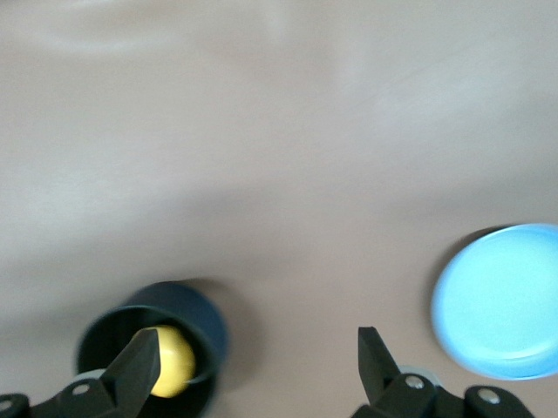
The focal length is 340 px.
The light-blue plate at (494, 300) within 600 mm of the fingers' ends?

yes

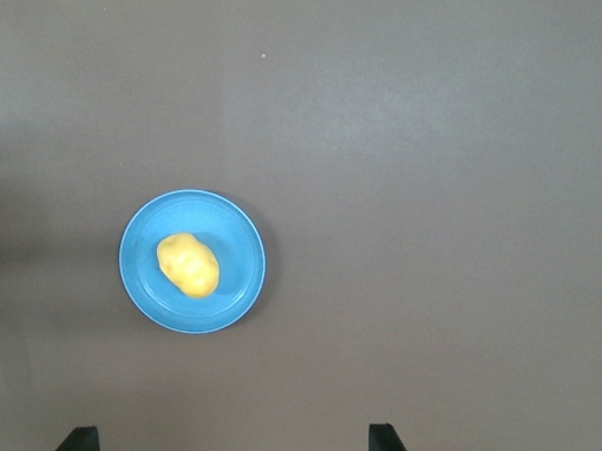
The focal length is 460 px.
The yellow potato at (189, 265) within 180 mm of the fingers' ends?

no

